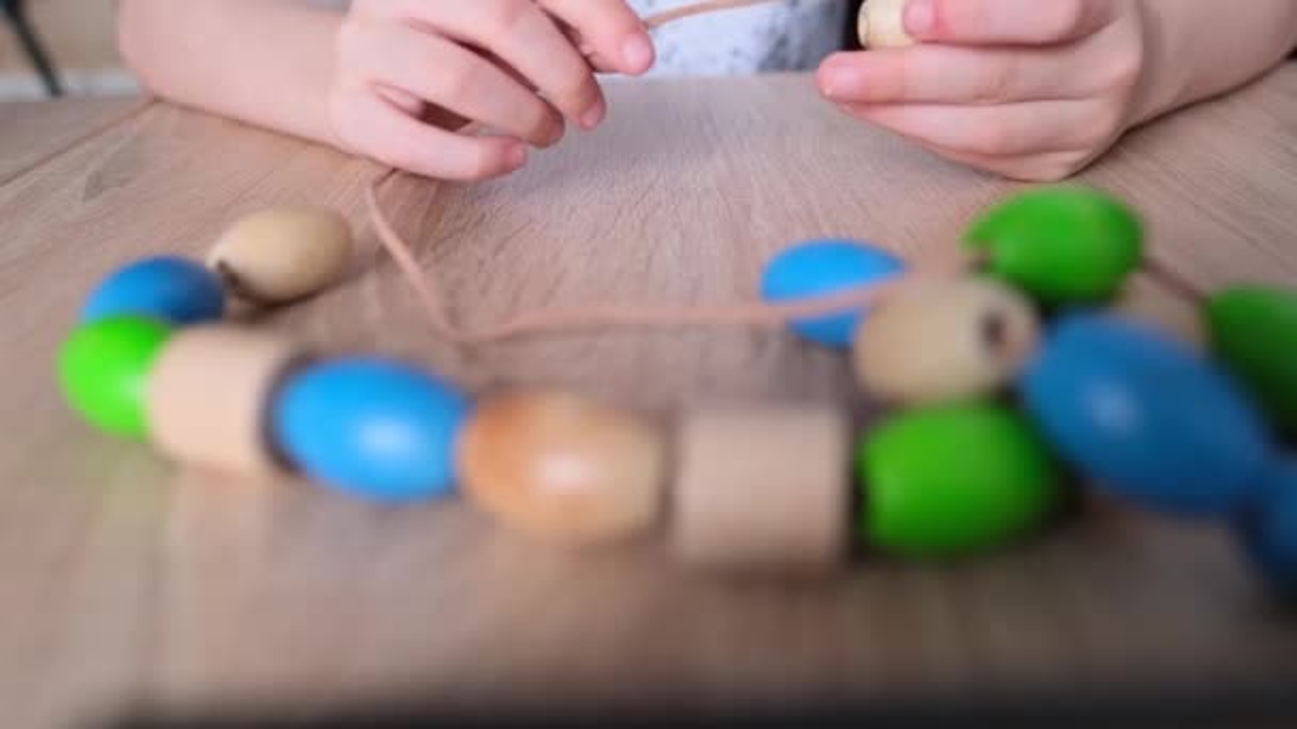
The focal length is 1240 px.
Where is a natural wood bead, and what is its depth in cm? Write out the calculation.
Location: (564, 467)
Opposite edges: (461, 444), (662, 491)
Size in pixels = sqrt((662 - 461)^2 + (491 - 444)^2) = 206 px
True size ≈ 2.8 cm
Distance = focal length * true size / size in pixels = 1240 * 2.8 / 206 = 16.9 cm
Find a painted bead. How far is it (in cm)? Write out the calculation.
Location: (1146, 416)
Opposite edges: (1042, 352), (1255, 484)
Size in pixels = sqrt((1255 - 1042)^2 + (484 - 352)^2) = 251 px
True size ≈ 3.1 cm
Distance = focal length * true size / size in pixels = 1240 * 3.1 / 251 = 15.3 cm
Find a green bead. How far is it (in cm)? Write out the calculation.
Location: (954, 480)
Opposite edges: (865, 493), (1057, 467)
Size in pixels = sqrt((1057 - 865)^2 + (493 - 467)^2) = 194 px
True size ≈ 2.5 cm
Distance = focal length * true size / size in pixels = 1240 * 2.5 / 194 = 16.0 cm
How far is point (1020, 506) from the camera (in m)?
0.163
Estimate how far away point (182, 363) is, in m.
0.187
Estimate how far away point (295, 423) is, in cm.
18.2
